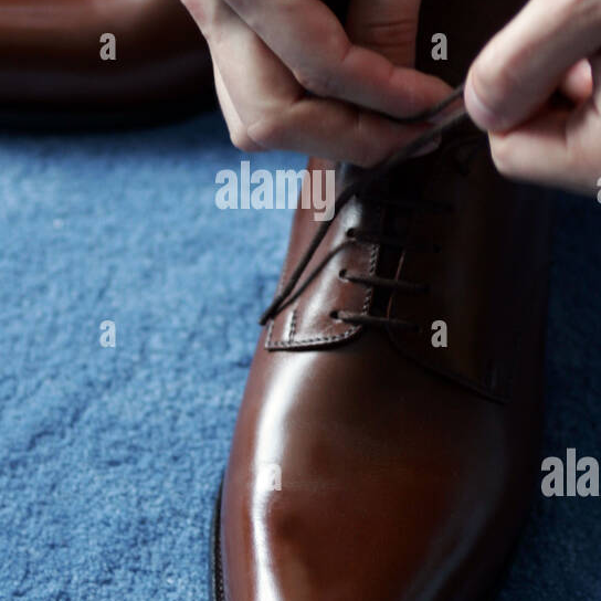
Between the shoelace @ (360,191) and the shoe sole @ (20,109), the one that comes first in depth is the shoelace.
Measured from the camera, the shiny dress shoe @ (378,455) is 64 centimetres away.
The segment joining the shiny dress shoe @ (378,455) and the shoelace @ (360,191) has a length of 9 centimetres.
